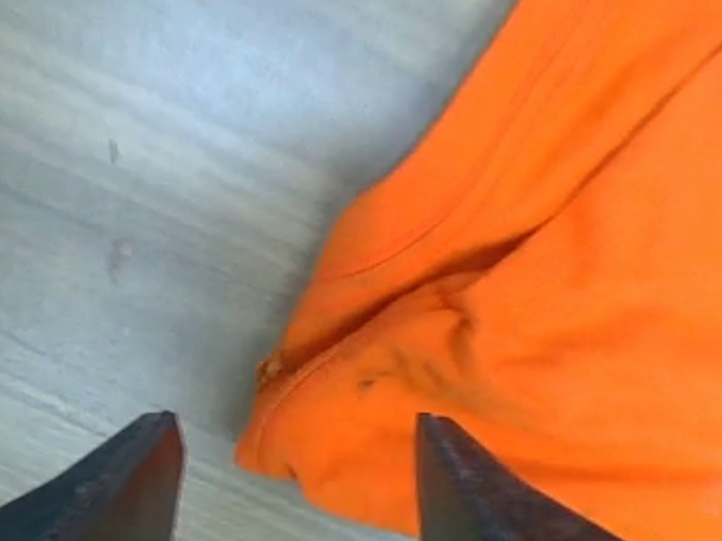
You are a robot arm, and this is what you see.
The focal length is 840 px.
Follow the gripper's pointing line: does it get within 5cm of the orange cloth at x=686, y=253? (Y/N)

N

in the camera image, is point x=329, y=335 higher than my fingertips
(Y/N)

Y

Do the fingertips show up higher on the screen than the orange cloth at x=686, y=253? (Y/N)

N

